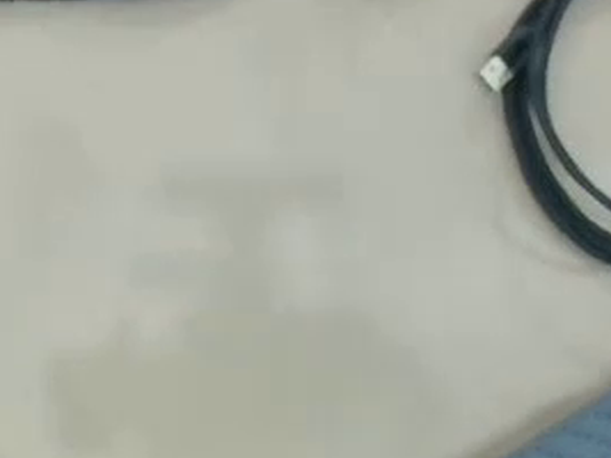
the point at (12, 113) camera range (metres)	0.358
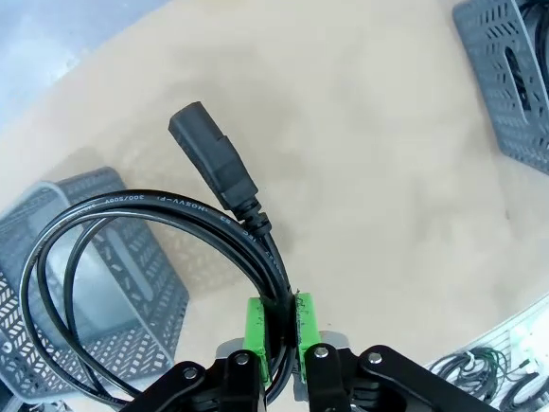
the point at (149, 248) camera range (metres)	0.370
